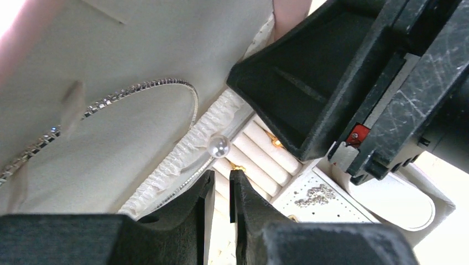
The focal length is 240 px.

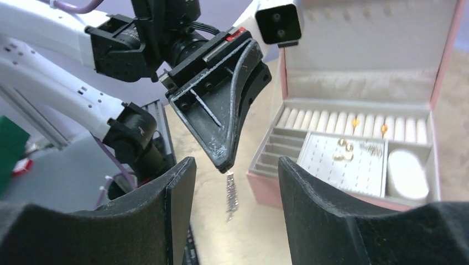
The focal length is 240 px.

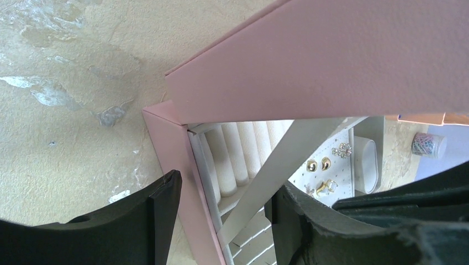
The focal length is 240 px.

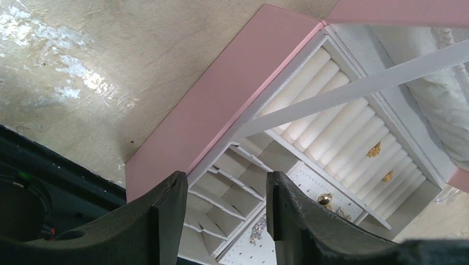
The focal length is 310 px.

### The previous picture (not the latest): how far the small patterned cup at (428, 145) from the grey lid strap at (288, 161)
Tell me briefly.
approx 67.7cm

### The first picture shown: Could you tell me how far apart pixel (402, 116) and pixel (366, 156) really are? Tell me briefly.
I'd say 1.6cm.

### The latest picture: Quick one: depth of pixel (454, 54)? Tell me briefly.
It's roughly 10.3cm from the lens.

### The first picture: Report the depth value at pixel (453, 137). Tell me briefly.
The camera is 7.5cm from pixel (453, 137).

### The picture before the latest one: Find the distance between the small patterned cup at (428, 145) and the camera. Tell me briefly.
About 56.9cm from the camera.

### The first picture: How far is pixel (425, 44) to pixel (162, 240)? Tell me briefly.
About 9.7cm.

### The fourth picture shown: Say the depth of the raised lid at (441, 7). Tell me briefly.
Roughly 11.4cm from the viewpoint.

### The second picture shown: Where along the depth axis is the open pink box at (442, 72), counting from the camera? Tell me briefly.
That's 32.4cm.

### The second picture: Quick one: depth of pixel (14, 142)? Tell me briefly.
Close to 65.4cm.

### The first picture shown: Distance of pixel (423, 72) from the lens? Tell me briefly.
Estimated at 6.8cm.

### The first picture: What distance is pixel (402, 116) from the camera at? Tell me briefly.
Close to 7.1cm.

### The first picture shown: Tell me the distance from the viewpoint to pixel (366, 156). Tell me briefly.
7.9cm from the camera.

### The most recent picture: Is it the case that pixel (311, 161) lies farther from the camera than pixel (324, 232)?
Yes.

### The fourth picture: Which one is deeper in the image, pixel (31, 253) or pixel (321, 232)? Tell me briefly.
I'd go with pixel (321, 232).

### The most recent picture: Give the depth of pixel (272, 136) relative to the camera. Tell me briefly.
The depth is 19.5cm.

